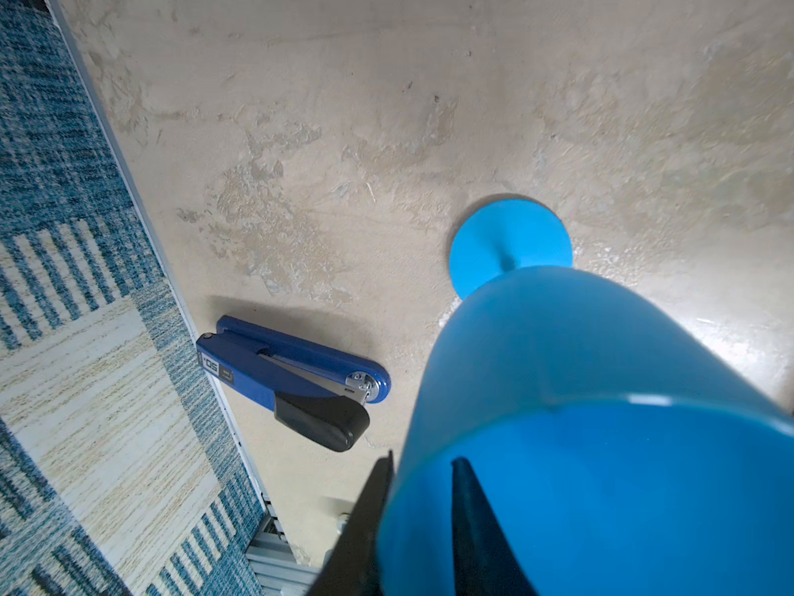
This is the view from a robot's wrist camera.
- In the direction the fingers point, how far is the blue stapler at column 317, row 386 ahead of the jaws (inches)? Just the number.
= 5.1
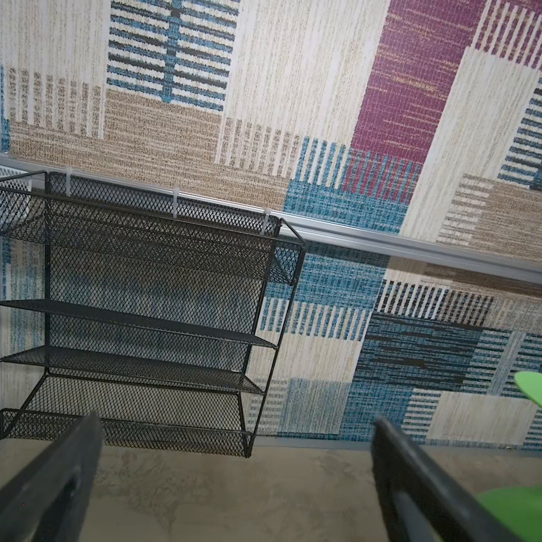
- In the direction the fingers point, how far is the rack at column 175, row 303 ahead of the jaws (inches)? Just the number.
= 14.1
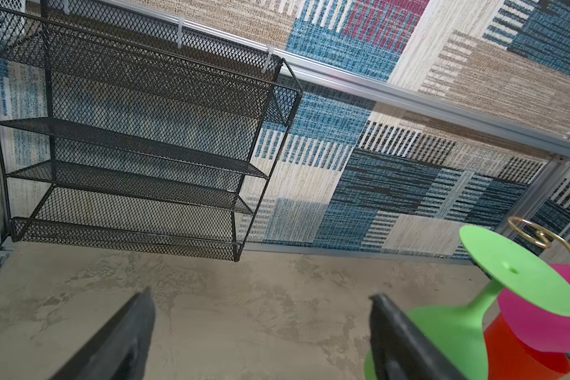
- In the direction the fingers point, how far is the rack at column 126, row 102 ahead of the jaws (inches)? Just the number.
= 15.0
